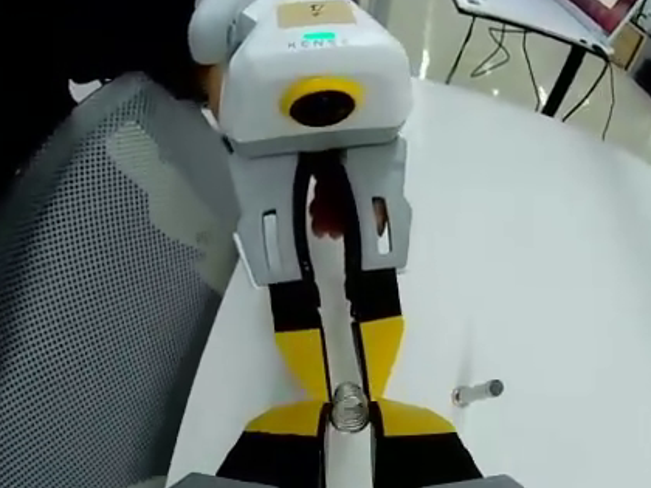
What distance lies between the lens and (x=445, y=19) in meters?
2.199

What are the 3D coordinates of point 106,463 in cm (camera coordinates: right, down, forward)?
(-16.6, 15.9, 16.1)

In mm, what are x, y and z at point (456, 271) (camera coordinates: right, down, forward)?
(113, 23, 268)

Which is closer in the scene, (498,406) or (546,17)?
(498,406)

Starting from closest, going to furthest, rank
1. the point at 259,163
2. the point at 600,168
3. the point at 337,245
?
1. the point at 259,163
2. the point at 337,245
3. the point at 600,168

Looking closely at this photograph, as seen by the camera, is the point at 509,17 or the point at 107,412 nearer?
the point at 107,412

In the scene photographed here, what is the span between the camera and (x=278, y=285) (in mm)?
145

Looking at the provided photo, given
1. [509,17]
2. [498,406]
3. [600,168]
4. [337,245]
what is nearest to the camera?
[498,406]

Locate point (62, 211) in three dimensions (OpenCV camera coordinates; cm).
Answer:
(-16.0, -2.2, 15.2)

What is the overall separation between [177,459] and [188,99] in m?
0.273

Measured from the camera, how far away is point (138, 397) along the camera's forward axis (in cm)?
20.2

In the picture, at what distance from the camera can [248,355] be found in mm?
233

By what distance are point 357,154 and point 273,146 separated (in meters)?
0.038

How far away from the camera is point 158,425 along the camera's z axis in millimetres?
216

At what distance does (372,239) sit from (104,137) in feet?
0.590

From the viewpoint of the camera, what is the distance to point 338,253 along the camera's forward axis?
0.280 metres

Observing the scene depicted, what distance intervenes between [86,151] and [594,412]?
0.441 m

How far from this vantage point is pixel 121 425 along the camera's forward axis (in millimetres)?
183

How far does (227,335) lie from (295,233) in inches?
5.41

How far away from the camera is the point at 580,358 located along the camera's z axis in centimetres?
21.7

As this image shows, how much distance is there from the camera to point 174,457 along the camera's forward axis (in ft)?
0.614

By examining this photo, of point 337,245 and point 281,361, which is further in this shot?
point 337,245

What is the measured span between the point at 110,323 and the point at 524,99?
2.120 metres
